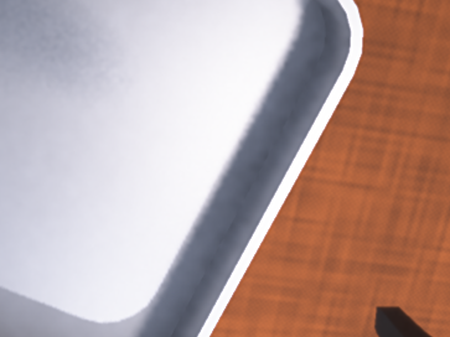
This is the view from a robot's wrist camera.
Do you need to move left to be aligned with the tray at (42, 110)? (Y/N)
Y.

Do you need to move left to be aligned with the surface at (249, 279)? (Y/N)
N.

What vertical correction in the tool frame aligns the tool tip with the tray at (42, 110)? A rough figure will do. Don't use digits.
Up seventeen millimetres.

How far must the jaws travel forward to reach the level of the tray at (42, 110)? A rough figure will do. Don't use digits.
Seventy-nine millimetres.

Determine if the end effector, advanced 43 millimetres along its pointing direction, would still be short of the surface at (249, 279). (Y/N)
Y.

